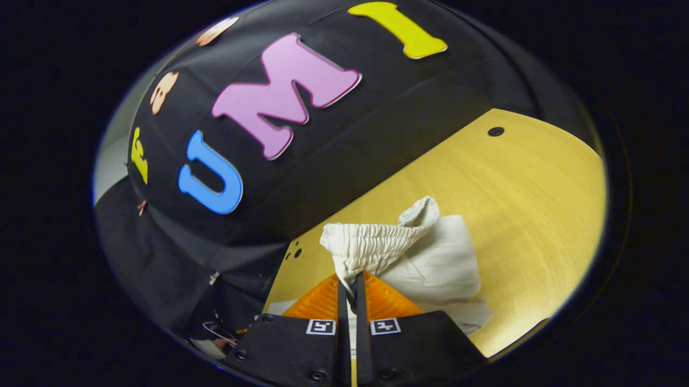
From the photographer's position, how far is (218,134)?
1.047 ft

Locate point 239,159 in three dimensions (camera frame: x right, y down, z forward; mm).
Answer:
(-271, -110, 372)

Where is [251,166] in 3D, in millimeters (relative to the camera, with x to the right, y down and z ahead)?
(-240, -90, 387)

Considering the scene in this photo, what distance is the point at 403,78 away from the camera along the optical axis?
0.290m

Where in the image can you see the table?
[538,188]

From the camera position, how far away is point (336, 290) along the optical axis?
84 millimetres

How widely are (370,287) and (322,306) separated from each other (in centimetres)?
3.3

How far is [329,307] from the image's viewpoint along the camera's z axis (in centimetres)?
6.6

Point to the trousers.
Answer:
(441, 258)

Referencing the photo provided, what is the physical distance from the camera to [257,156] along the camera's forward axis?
14.60 inches

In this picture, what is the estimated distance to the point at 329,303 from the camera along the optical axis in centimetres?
7.0

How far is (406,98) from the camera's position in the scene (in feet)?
1.033

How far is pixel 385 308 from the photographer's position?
2.56 inches
